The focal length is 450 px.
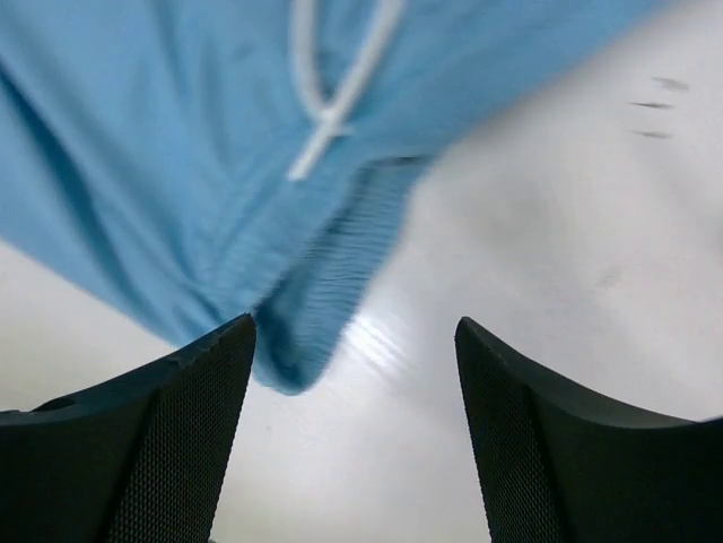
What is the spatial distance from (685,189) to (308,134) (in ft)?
0.625

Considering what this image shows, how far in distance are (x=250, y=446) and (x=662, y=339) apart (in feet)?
0.876

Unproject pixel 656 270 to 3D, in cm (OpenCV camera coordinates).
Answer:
(15.7, 0.1, 24.1)

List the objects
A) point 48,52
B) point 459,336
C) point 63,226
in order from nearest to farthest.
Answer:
point 459,336 < point 48,52 < point 63,226

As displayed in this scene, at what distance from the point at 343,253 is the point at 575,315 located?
137 millimetres

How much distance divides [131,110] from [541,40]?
190 mm

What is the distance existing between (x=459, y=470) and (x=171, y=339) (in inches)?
8.16

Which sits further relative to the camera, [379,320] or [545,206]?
[379,320]

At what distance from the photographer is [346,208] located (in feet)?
0.740

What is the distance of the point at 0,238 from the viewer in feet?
0.764

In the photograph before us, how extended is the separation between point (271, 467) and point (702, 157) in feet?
1.026

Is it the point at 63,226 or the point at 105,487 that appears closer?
the point at 105,487

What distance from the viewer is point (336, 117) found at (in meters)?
0.208

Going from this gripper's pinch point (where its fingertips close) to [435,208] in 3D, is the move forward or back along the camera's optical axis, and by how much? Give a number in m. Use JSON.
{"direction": "forward", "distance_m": 0.078}

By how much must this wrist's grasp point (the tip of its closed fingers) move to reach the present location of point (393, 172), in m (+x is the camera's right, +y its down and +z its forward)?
(0.017, -0.066, 0.070)

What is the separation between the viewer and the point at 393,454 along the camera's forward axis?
298mm

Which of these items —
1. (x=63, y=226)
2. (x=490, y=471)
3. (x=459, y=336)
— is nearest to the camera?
(x=490, y=471)

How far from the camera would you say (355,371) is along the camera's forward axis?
269mm

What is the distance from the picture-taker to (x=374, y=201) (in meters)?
0.225

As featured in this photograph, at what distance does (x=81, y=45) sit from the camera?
0.639 ft

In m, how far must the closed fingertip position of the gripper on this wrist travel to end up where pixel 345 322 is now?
0.105

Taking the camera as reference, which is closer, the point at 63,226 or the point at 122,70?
the point at 122,70

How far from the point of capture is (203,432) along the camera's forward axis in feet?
0.344

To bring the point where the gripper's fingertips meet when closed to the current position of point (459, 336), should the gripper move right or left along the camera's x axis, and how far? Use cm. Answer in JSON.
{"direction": "right", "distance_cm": 3.4}

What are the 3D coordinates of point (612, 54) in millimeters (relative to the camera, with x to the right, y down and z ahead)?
(108, -96, 197)

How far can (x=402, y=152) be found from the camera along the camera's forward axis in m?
0.215

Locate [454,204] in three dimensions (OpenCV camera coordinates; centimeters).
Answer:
(4.2, -3.3, 22.6)
